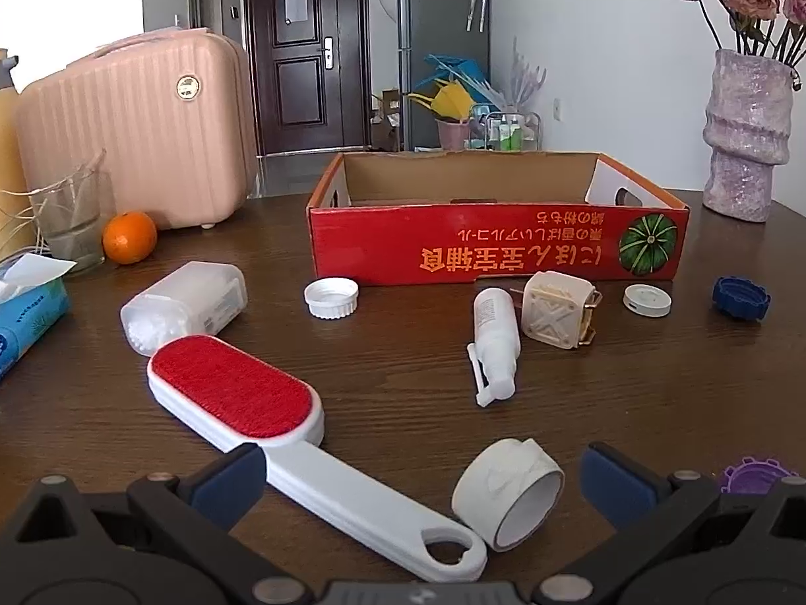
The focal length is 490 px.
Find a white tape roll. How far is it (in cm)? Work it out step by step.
Position in the image: (510, 489)
Edges: (472, 529), (545, 452)
Apparent size = √((545 − 472)² + (529 − 452)²) = 106 px
Actual size ≈ 4.2 cm
Distance = focal length × actual size ÷ apparent size = 490 × 4.2 ÷ 106 = 19.4 cm
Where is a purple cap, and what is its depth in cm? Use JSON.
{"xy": [752, 477], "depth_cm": 19.6}
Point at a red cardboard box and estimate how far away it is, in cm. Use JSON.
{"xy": [466, 214], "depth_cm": 37.4}
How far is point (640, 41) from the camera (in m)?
1.121
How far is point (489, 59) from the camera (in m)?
2.756
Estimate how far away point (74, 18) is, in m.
1.824
